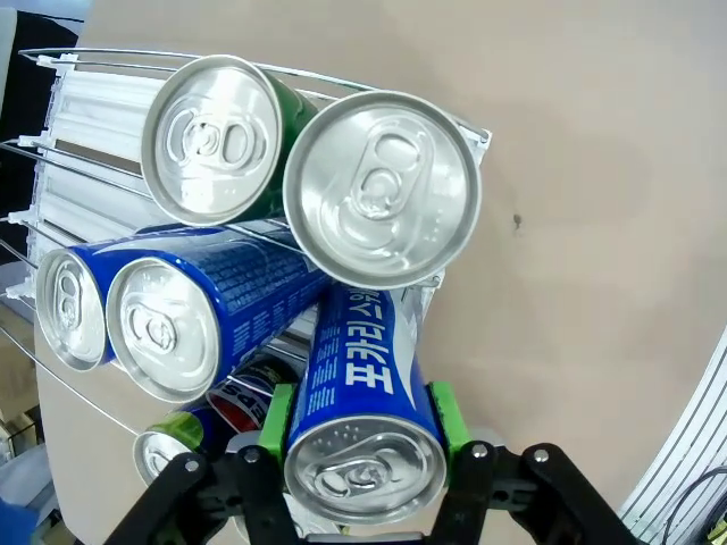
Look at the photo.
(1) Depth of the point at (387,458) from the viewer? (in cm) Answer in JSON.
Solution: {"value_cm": 11.0}
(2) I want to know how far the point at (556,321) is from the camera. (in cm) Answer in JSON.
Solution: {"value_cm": 23.9}
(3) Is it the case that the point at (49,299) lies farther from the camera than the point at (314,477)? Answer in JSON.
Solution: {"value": true}
